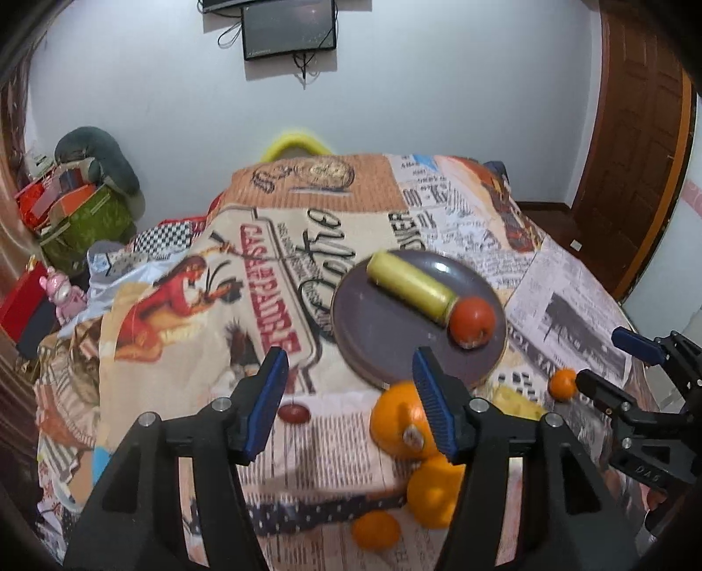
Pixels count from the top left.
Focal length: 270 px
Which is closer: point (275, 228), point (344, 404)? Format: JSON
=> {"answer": "point (344, 404)"}
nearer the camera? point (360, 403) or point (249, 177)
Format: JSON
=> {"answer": "point (360, 403)"}
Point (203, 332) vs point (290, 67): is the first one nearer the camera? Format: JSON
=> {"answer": true}
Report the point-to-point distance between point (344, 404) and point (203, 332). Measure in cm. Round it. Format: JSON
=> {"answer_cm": 17}
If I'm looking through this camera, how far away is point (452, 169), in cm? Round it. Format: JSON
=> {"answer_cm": 55}
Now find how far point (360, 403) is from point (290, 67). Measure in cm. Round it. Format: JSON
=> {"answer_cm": 129}
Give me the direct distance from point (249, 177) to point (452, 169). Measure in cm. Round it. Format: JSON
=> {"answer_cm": 44}
